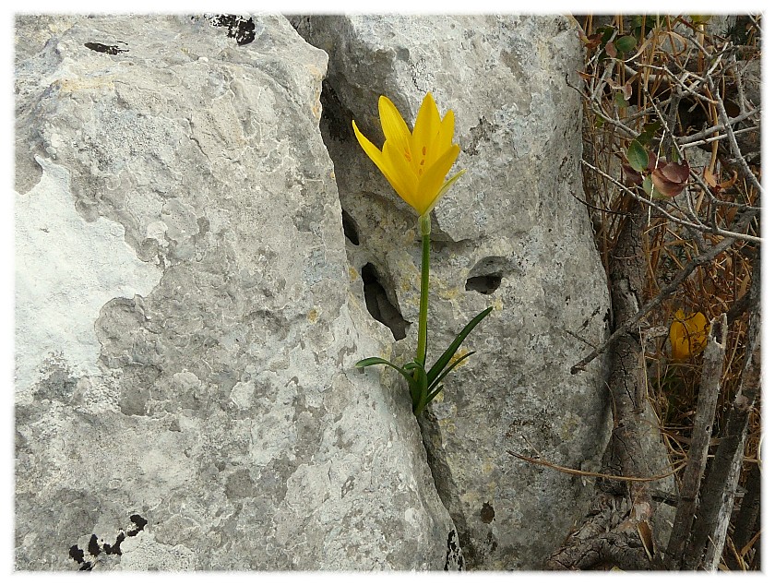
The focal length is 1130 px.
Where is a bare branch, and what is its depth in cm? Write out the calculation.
Location: (698, 439)
Edges: (676, 568), (722, 314)
Span in pixels = sqrt((722 - 676)**2 + (568 - 314)**2) = 258 px
Physical span ~ 12.1 cm
Depth = focal length * physical span / span in pixels = 1130 * 12.1 / 258 = 53.0 cm
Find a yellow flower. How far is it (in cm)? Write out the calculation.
Location: (415, 153)
Edges: (383, 95), (433, 208)
Span in pixels = sqrt((433 - 383)**2 + (208 - 95)**2) = 124 px
Physical span ~ 5.6 cm
Depth = focal length * physical span / span in pixels = 1130 * 5.6 / 124 = 51.0 cm
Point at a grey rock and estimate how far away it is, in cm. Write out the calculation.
Location: (484, 260)
Edges: (438, 20), (544, 560)
Span in pixels = sqrt((544 - 438)**2 + (560 - 20)**2) = 550 px
Physical span ~ 28.6 cm
Depth = focal length * physical span / span in pixels = 1130 * 28.6 / 550 = 58.8 cm
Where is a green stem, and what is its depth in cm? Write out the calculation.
Location: (423, 288)
Edges: (422, 364), (425, 214)
Span in pixels = sqrt((425 - 422)**2 + (364 - 214)**2) = 150 px
Physical span ~ 7.1 cm
Depth = focal length * physical span / span in pixels = 1130 * 7.1 / 150 = 53.5 cm
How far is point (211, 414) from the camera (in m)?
0.49
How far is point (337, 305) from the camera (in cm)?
53.1
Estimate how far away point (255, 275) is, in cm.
49.8
